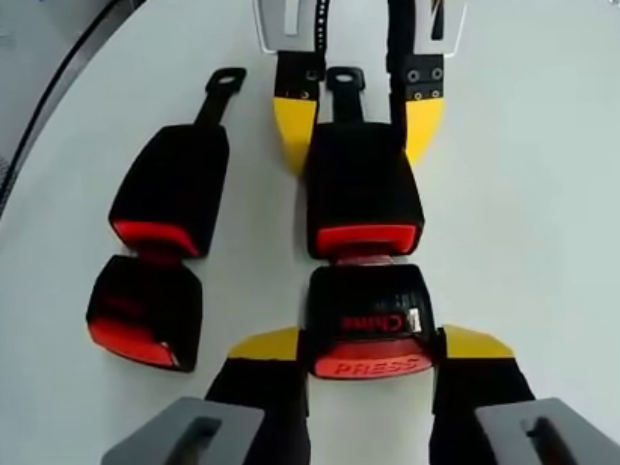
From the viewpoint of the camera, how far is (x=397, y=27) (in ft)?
0.407

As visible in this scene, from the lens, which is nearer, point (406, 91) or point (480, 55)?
point (406, 91)

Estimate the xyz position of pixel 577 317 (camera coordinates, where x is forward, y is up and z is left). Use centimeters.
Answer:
(12.7, -5.4, -14.3)

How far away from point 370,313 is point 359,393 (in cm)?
4.0

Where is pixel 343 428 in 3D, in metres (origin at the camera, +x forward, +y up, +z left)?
(0.116, -0.083, -0.011)

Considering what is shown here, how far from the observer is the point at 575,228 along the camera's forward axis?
5.98 inches

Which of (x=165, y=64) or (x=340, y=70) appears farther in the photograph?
(x=165, y=64)

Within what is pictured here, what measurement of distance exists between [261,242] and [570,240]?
0.597ft

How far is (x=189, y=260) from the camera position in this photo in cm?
15.4

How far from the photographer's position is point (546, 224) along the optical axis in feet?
0.508

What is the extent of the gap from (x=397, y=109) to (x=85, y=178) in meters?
0.208

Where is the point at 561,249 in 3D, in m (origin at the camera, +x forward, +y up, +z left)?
(0.146, -0.015, -0.147)

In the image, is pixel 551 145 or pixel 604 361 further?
pixel 551 145

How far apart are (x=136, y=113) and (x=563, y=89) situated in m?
0.384

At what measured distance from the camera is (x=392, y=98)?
0.148 metres

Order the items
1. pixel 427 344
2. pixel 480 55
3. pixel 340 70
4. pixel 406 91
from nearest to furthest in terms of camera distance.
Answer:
pixel 427 344 → pixel 406 91 → pixel 340 70 → pixel 480 55

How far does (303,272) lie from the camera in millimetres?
150

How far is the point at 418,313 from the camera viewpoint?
0.372 ft

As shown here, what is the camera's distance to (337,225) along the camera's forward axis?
12.9 cm

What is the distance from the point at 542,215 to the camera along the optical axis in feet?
0.518

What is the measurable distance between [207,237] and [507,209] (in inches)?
6.48

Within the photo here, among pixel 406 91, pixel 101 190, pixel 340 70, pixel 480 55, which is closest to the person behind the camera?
pixel 406 91

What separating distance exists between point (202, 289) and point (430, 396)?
0.375ft
